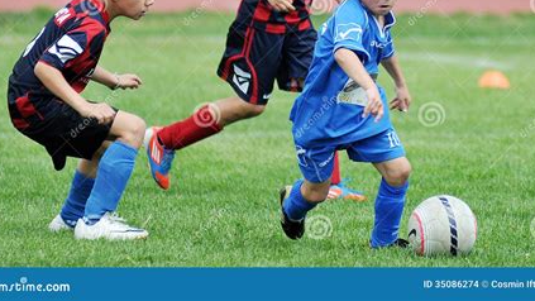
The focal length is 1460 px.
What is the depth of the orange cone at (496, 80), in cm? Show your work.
Edge pixels: (478, 81), (509, 82)
True size ≈ 25.3 cm
Apparent size = √((509 − 478)² + (82 − 81)²) = 31 px
Depth = focal length × true size / apparent size = 1460 × 25.3 / 31 = 1191.5 cm
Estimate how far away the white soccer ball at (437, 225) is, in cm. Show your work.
Edge pixels: (407, 226), (477, 226)
True size ≈ 30.5 cm
Apparent size = 477 − 407 = 70 px
Depth = focal length × true size / apparent size = 1460 × 30.5 / 70 = 636.1 cm
